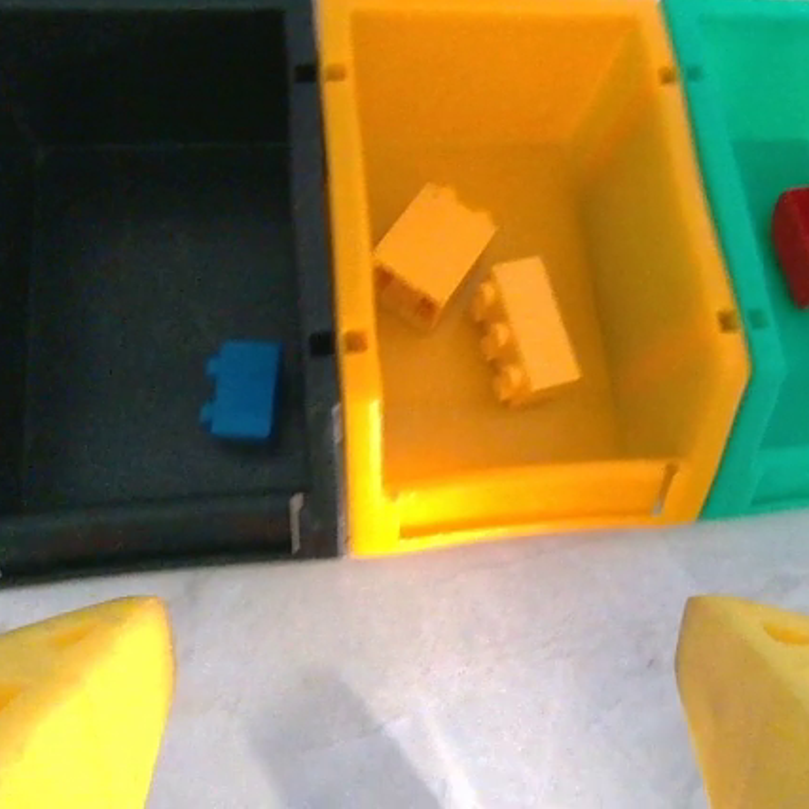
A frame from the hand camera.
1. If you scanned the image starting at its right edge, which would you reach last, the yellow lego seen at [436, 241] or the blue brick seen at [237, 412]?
The blue brick.
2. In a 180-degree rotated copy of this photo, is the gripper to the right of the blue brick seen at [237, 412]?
No.
